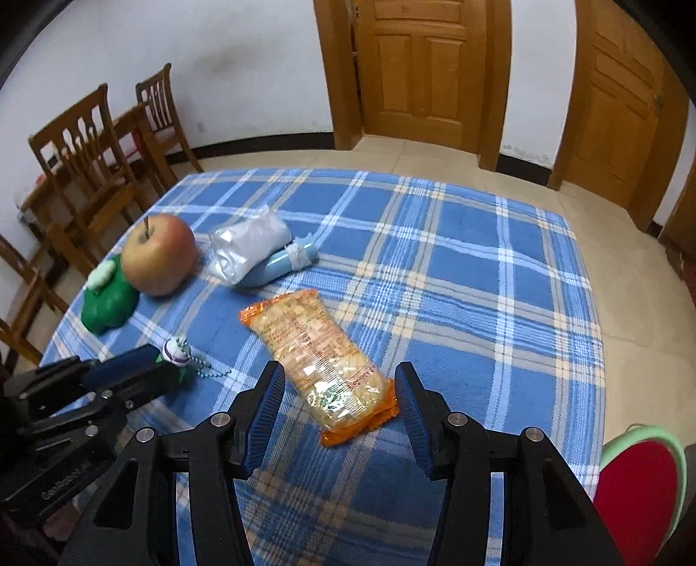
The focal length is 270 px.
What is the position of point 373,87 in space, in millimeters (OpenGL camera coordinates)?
(195, 1336, -1318)

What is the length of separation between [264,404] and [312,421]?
0.175 ft

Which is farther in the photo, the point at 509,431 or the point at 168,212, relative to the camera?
the point at 168,212

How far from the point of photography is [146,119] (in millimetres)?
878

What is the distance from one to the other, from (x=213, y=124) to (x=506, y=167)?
203.7 centimetres

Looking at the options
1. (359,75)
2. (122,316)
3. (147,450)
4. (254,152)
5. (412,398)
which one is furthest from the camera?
(254,152)

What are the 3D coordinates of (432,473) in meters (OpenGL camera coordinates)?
(0.026, -0.051, -0.063)

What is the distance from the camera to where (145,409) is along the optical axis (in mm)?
140

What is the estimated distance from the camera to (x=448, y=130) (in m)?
1.349

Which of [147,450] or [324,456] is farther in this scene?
[324,456]

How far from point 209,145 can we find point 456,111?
72.42 inches

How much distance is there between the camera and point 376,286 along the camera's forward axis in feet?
0.590

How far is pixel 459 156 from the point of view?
136.5 cm

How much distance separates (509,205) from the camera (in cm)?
22.2

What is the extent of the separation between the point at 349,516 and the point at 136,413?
0.158m

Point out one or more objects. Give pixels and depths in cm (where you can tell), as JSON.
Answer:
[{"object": "green pepper toy", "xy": [106, 295]}, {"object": "blue wrapper", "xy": [274, 268], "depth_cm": 18.2}, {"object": "orange snack packet", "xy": [317, 352], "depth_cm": 13.3}, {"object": "apple", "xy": [158, 254], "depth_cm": 16.5}]

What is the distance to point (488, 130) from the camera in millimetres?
1091

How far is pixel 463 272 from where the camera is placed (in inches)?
7.03
